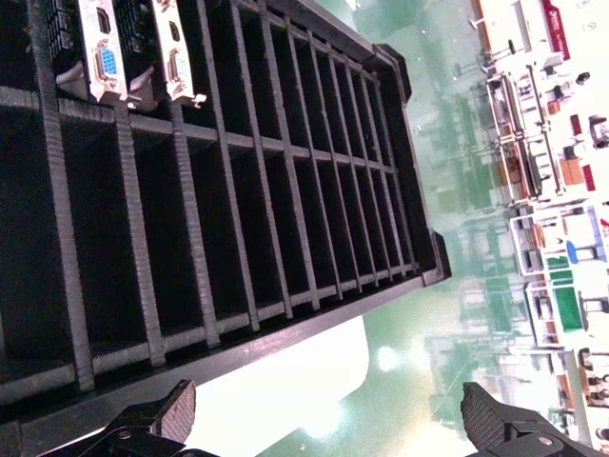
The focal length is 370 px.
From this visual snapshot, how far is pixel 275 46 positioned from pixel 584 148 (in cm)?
604.6

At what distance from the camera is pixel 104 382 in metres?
0.196

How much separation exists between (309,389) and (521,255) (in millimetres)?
5757

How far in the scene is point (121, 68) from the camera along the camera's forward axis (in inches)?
7.82

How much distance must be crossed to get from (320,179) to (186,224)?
0.630ft

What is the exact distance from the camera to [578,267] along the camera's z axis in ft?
16.207

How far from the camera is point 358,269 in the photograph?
16.77 inches

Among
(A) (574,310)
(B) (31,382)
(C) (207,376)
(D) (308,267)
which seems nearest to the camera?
(B) (31,382)

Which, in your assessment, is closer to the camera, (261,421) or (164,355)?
(164,355)

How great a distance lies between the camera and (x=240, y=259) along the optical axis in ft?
0.910

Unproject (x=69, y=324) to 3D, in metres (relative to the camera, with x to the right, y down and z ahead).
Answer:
(-0.118, 0.046, 0.184)

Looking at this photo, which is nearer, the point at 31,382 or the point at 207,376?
the point at 31,382

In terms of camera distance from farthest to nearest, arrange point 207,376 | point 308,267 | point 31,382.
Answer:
1. point 308,267
2. point 207,376
3. point 31,382

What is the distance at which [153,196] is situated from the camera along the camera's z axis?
26.8 centimetres

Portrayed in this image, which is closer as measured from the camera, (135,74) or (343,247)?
(135,74)

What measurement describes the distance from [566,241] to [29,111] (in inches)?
239.73

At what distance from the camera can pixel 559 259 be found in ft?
16.639

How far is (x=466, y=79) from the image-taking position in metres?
5.049

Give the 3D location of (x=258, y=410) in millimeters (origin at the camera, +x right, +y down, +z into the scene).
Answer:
(-52, 194, 401)

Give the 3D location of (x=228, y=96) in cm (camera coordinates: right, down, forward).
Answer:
(-6.8, -11.8, 32.7)

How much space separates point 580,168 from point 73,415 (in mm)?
6217

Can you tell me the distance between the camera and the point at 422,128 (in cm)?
347.6

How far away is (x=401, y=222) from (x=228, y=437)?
0.335 metres
